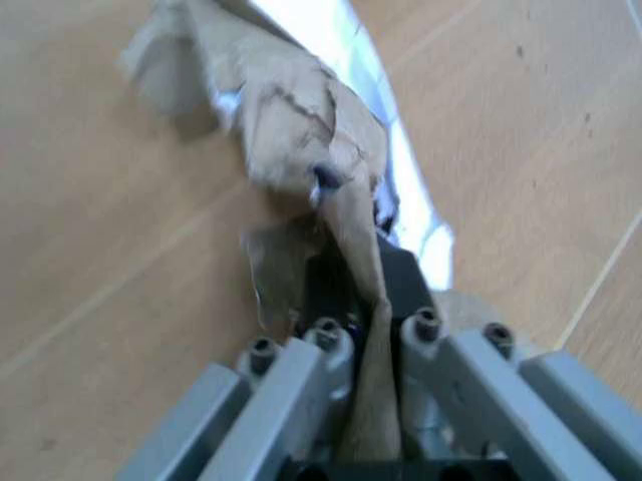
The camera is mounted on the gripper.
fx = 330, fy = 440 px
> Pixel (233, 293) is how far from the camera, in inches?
around 5.9 in
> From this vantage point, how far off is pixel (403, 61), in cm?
around 21.3 cm
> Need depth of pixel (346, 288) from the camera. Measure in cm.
around 10.6 cm
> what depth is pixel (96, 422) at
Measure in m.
around 0.129 m
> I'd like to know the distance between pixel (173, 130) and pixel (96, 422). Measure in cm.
around 11.6 cm
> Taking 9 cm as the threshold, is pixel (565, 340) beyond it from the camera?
yes
